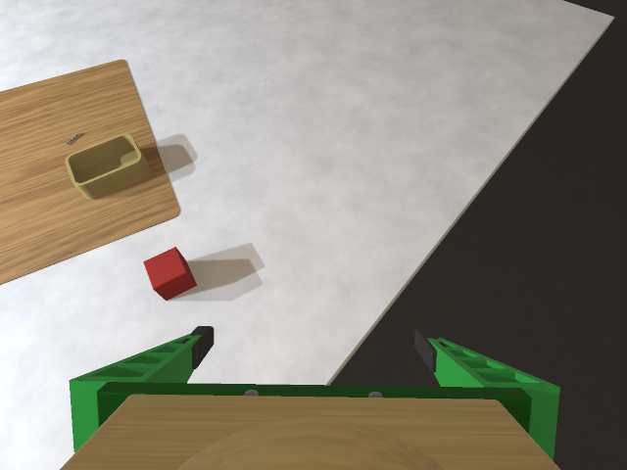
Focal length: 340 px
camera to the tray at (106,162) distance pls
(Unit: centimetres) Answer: 50.9 cm.
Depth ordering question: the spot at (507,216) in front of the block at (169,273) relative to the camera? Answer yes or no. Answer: No.
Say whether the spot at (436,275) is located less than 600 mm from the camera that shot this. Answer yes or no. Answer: No.
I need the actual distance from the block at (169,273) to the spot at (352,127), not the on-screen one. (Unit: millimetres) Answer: 352 mm.
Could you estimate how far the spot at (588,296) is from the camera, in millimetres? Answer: 1324 mm.
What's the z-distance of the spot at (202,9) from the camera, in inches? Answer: 29.2 in.
